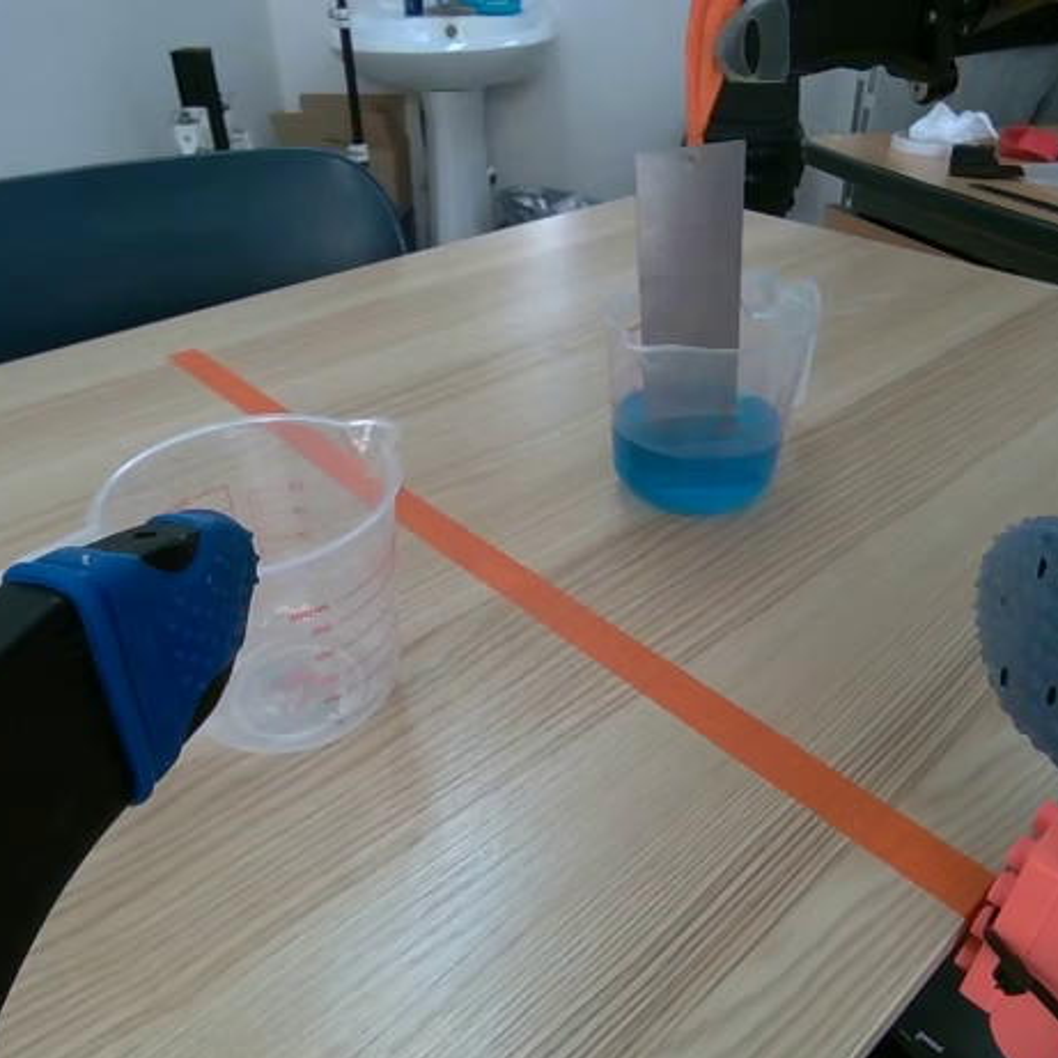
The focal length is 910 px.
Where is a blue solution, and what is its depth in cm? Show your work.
Position in the image: (694, 464)
Endpoints: (615, 452), (776, 455)
Apparent span = √((776 - 615)² + (455 - 452)²) = 161 px
Physical span ≈ 7.1 cm
Depth = focal length × physical span / apparent span = 910 × 7.1 / 161 = 40.1 cm
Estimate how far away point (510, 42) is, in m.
2.222
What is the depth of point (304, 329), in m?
0.607
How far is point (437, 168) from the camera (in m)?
2.430
